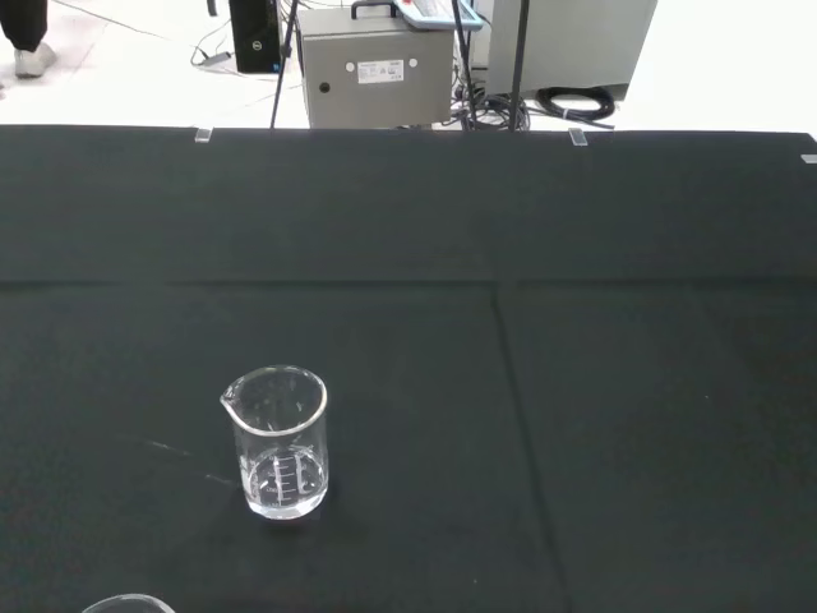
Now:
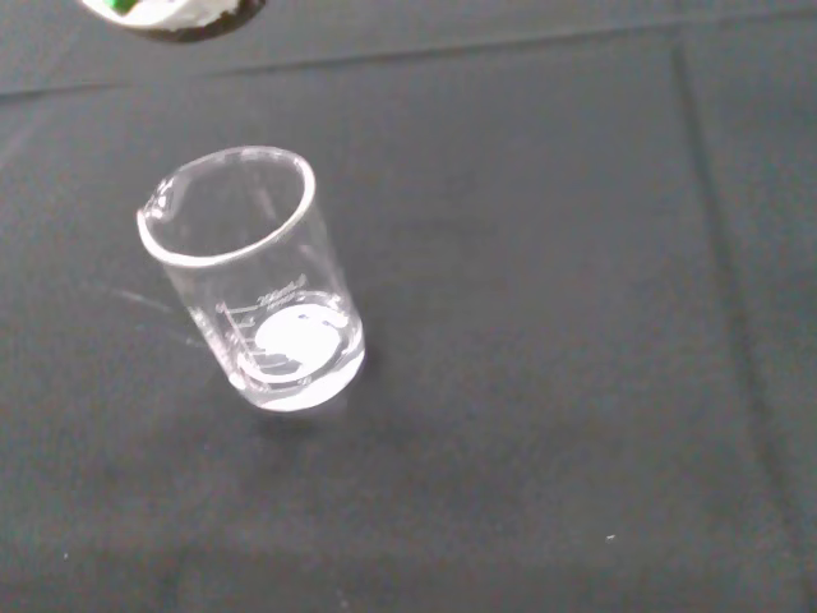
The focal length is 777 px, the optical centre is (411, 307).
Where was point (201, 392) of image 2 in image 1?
[224, 509]
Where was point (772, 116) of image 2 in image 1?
[546, 345]
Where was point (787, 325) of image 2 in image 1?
[556, 468]
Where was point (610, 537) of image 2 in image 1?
[475, 582]
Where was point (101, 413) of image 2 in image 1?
[157, 523]
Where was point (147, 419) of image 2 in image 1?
[191, 527]
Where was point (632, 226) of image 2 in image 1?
[475, 408]
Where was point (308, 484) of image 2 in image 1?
[304, 562]
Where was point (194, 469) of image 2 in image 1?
[230, 556]
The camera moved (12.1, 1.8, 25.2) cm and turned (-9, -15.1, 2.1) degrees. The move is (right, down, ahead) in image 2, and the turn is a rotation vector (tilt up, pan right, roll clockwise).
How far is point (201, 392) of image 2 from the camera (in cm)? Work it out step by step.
In image 1: (224, 509)
Lens distortion: small
Without the rotation = (224, 509) rotated by (9, 15.1, -2.1) degrees = (440, 381)
Parallax in x = 440 - 201 = 239 px
Pixels from centre = 440 - 411 = 29 px
Depth = (focal length * move right - pixels from centre * move ahead) / parallax = (777 * 12.1 - 29 * 25.2) / 239 = (9401.7 - 730.8) / 239 = 8670.9 / 239 = 36.3 cm
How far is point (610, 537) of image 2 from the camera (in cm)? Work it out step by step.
In image 1: (475, 582)
Lens distortion: small
Without the rotation = (475, 582) rotated by (9, 15.1, -2.1) degrees = (692, 456)
Parallax in x = 692 - 610 = 82 px
Pixels from centre = 692 - 411 = 281 px
Depth = (focal length * move right - pixels from centre * move ahead) / parallax = (777 * 12.1 - 281 * 25.2) / 82 = (9401.7 - 7081.2) / 82 = 2320.5 / 82 = 28.3 cm
